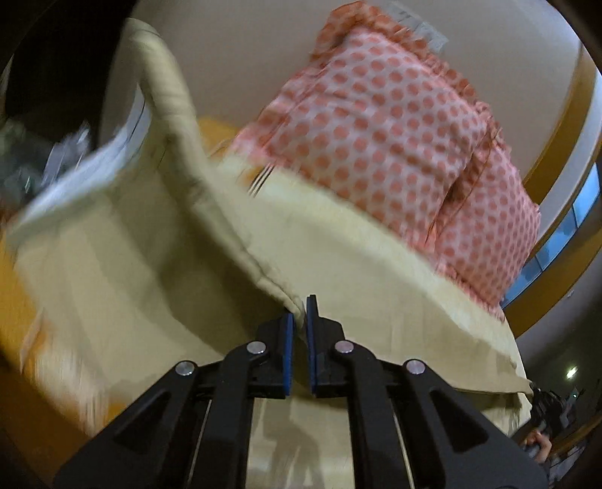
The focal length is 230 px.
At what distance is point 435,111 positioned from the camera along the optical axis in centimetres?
37.9

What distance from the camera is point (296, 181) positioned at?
421mm

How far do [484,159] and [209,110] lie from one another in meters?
0.767

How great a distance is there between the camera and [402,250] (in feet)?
1.447

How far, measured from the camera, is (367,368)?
63 mm

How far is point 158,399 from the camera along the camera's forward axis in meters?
0.046

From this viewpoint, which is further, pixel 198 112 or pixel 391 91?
pixel 198 112

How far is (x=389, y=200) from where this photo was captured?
0.451 metres

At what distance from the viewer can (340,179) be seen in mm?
439

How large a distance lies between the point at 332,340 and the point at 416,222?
47.5 centimetres

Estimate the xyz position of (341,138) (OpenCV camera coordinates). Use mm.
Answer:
(80, -210, 408)

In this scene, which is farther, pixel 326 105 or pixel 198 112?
pixel 198 112

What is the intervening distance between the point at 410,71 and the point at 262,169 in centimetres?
39.3

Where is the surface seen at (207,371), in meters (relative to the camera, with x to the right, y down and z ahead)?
(-0.031, 0.041, 0.065)

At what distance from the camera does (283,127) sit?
1.384ft

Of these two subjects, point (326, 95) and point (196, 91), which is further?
point (196, 91)

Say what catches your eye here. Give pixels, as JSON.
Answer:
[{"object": "pants", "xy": [177, 158]}, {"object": "pale yellow bedspread", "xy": [376, 271]}]

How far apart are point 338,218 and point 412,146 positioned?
0.767 ft
